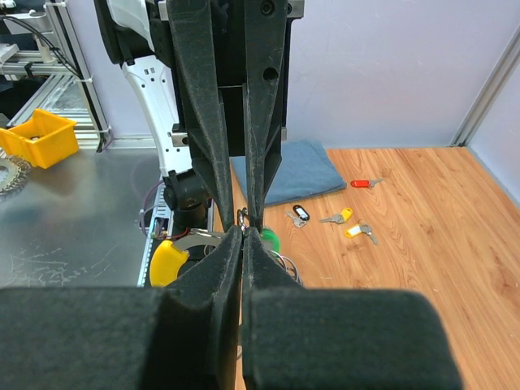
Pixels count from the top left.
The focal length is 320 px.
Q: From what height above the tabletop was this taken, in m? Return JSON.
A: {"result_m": 0.523}
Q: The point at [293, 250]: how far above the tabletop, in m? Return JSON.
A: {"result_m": 0.000}
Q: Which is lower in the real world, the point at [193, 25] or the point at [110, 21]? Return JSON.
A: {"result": "point at [110, 21]"}
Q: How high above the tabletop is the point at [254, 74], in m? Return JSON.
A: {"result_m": 0.450}
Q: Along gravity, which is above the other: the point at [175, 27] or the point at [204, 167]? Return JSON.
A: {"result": "point at [175, 27]"}
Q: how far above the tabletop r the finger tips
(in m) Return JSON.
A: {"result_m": 0.403}
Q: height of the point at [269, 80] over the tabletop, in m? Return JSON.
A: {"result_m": 0.447}
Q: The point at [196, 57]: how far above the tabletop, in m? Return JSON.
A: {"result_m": 0.456}
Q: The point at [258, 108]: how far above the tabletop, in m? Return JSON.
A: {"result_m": 0.438}
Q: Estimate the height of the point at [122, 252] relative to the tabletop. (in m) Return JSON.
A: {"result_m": 0.000}
